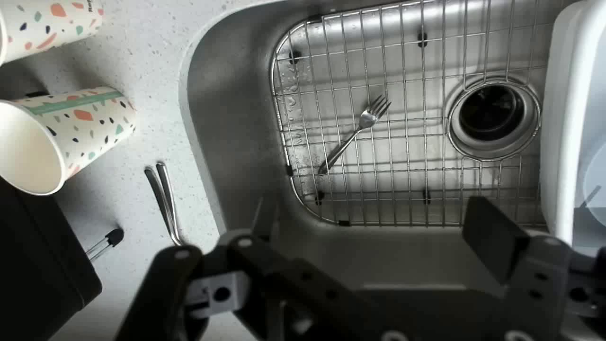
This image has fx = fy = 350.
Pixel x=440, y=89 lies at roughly 51 centimeters from the camera.
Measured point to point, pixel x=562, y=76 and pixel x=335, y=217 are 40 centimeters apart.
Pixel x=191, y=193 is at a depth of 42 centimeters.
